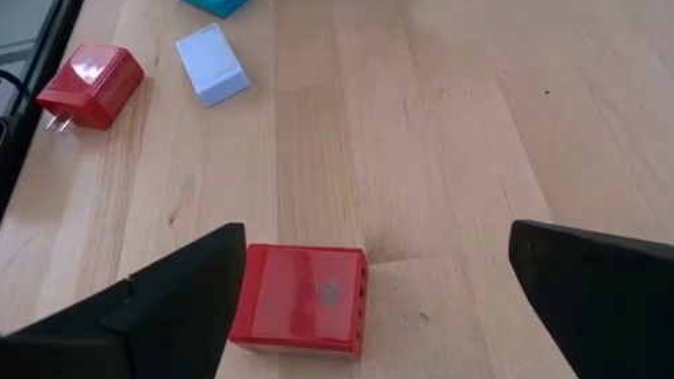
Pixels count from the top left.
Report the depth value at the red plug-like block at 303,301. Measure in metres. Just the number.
0.193

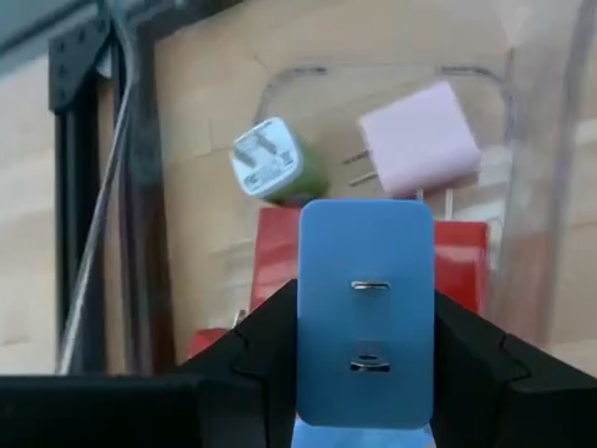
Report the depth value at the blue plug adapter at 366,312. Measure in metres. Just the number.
0.080

